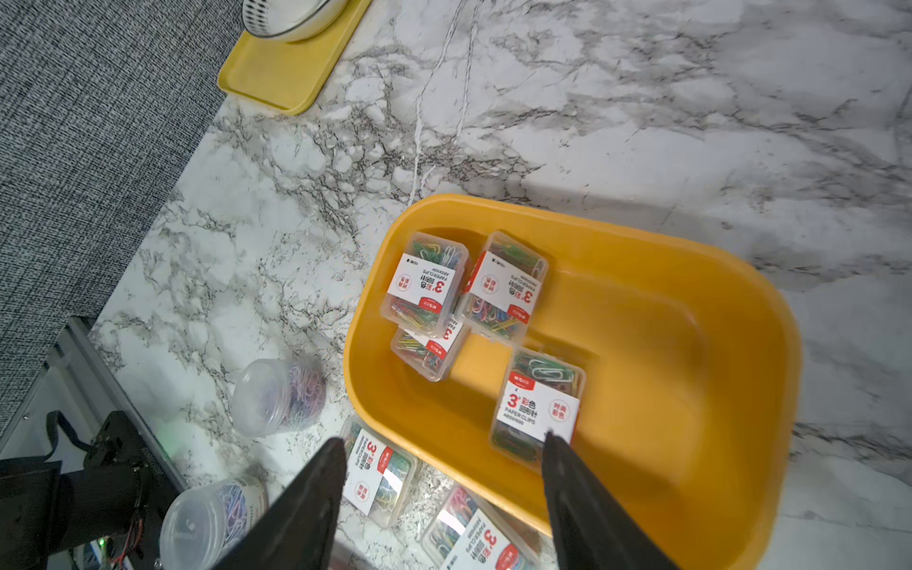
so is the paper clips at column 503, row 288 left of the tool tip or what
No.

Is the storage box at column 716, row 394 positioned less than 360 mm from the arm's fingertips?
Yes.

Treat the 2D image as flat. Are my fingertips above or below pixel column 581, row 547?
In the 2D image, the fingertips are above pixel column 581, row 547.

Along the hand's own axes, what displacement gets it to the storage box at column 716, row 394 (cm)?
Go 16.5 cm right, 5.9 cm down and 8.3 cm forward.

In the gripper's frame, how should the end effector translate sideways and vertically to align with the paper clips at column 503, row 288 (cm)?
To line the gripper up with the paper clips at column 503, row 288 in its own frame, it should move 4.2 cm right and 2.4 cm down.

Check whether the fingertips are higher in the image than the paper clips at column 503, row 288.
No.

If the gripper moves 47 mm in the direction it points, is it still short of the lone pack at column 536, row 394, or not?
Yes.

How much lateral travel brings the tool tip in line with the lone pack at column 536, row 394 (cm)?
My estimate is 6.2 cm right.

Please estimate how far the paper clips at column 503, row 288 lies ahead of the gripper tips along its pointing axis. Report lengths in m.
Something like 0.145 m.

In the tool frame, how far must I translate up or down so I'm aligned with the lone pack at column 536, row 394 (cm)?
The up/down move of the end effector in its own frame that lines it up with the lone pack at column 536, row 394 is 7.9 cm down.

